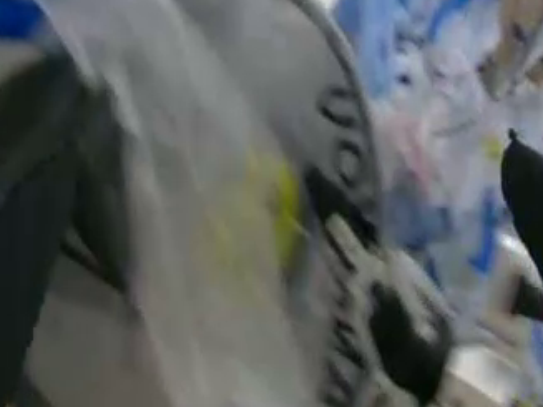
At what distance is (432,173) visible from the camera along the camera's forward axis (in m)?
0.915

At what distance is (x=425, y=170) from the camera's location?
0.926 metres

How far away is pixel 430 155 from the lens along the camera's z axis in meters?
0.930

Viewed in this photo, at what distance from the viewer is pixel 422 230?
2.951 feet

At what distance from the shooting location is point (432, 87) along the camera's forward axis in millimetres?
1014

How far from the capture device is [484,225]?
0.794m
